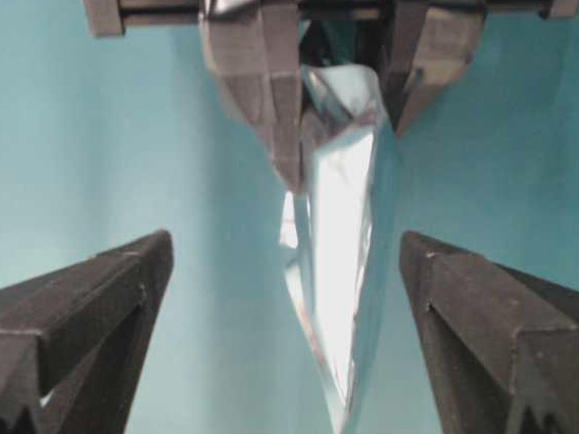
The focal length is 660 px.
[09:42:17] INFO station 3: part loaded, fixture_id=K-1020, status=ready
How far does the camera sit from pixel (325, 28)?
Around 25.5 centimeters
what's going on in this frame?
Dark mechanical fingers at the top hold a shiny silvery piece of material against a plain blue-green background, with two more dark jaws at the lower edges.
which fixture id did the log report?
The fixture id is K-1020.
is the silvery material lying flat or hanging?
Hanging down, creased
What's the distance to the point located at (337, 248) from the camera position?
Around 17.1 centimeters
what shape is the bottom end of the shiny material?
It narrows to a point.
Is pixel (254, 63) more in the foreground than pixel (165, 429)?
Yes
